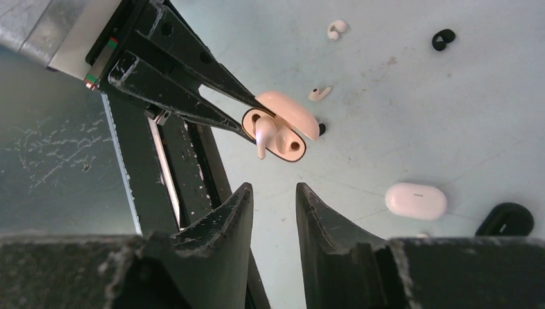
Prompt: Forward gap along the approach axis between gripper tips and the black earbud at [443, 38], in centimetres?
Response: Approx. 25.1 cm.

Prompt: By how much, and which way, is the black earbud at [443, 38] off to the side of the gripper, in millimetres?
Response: Best guess: 213 mm right.

